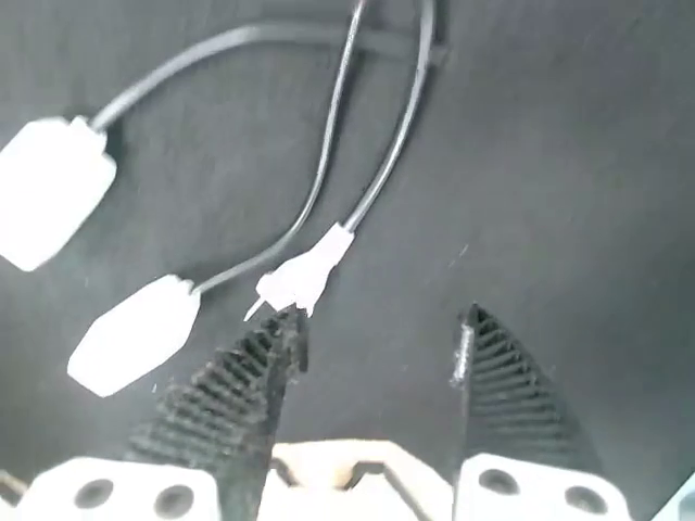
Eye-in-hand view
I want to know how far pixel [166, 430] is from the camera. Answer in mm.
Somewhere near 87 mm.

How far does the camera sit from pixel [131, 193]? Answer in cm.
Its depth is about 18.7 cm.

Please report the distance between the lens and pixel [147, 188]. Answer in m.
Depth: 0.186 m.

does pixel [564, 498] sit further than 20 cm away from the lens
No.

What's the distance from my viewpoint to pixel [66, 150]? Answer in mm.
Somewhere near 168 mm.

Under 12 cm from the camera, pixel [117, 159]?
No.

